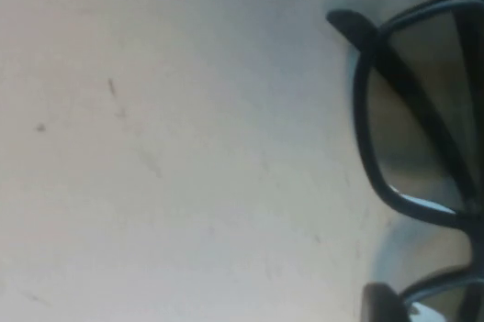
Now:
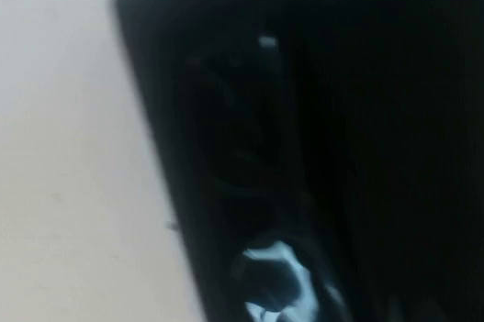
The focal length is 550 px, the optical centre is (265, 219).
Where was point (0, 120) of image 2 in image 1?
out of view
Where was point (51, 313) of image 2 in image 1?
out of view
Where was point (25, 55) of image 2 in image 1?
out of view
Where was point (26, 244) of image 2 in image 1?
out of view
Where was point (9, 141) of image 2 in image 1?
out of view
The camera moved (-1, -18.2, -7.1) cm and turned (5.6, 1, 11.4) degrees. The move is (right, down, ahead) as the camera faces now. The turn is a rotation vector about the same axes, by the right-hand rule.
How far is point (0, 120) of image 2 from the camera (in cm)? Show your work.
In image 1: out of view, so can't triangulate
Estimated depth ≈ 21.1 cm
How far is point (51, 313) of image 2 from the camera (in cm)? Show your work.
In image 1: out of view, so can't triangulate
Estimated depth ≈ 22.2 cm
